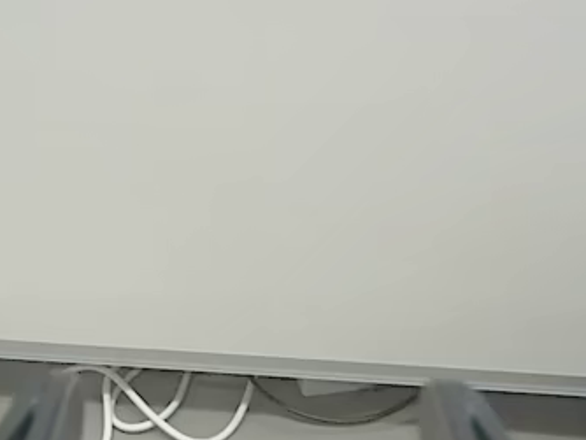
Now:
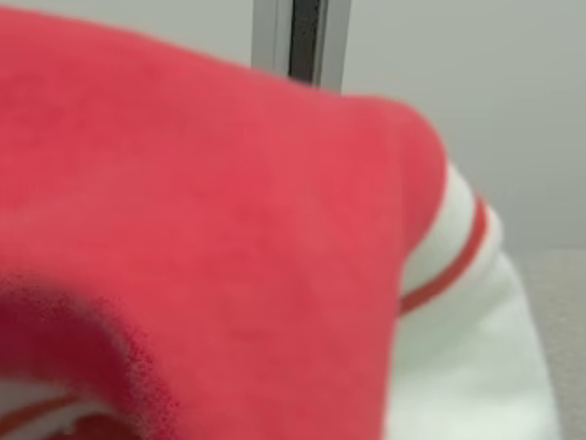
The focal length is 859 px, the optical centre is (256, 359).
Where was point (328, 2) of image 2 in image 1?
out of view
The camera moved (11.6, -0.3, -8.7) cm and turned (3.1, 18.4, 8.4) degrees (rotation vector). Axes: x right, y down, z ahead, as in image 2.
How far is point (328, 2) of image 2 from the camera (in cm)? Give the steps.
In image 1: out of view, so can't triangulate
Depth by eye ≈ 64.8 cm
